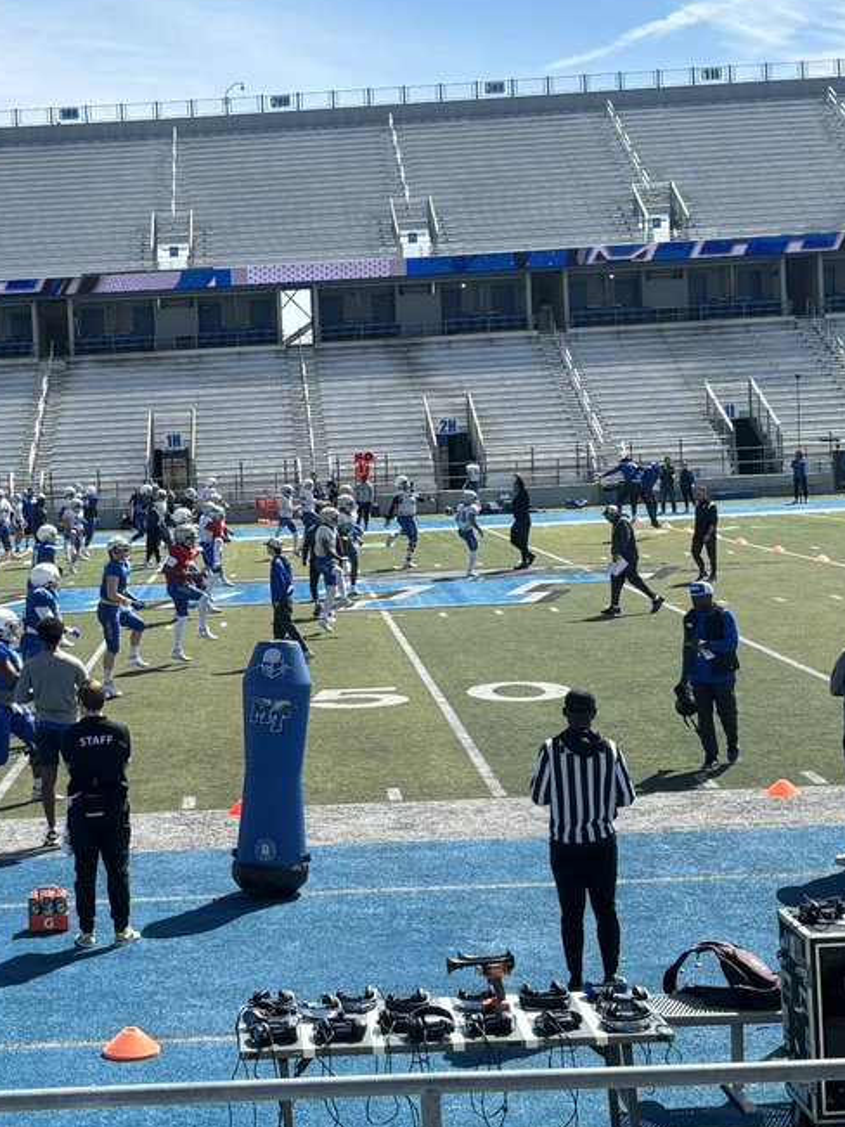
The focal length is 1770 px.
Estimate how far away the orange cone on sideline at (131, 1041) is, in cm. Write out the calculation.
Edges: (101, 1049), (161, 1047)
Physical size ≈ 28.0 cm
Apparent size = √((161 − 101)² + (1049 − 1047)²) = 60 px
Distance = focal length × physical size ÷ apparent size = 1770 × 28.0 ÷ 60 = 826.0 cm
